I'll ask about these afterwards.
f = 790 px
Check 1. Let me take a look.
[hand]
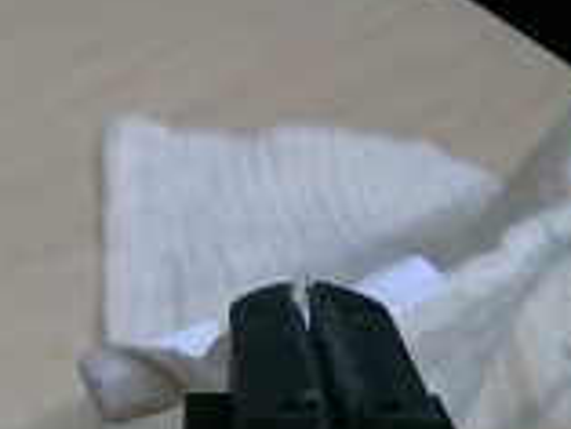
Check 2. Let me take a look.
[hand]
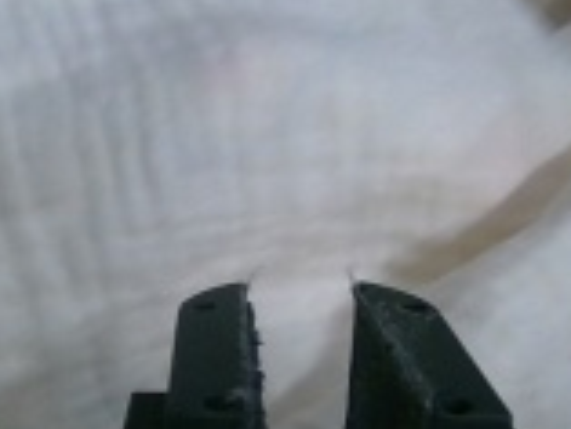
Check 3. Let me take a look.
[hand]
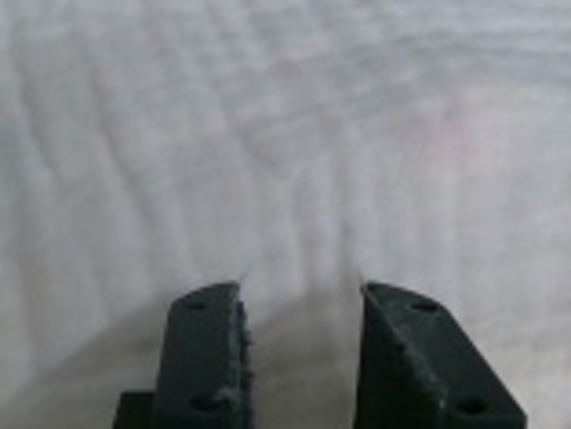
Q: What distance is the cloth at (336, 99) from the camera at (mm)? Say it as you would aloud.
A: one hundred thirty-eight millimetres
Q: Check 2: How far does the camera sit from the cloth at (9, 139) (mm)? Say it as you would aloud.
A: one hundred fifty-seven millimetres
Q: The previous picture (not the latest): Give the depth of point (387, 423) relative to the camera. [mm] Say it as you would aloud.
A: eighty-six millimetres
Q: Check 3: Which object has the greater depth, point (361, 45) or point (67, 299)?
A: point (361, 45)
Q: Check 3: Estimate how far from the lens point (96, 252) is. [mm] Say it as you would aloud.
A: one hundred twenty millimetres
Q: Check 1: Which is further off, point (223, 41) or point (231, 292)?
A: point (223, 41)
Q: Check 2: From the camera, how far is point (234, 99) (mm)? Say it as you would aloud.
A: one hundred seventy-two millimetres
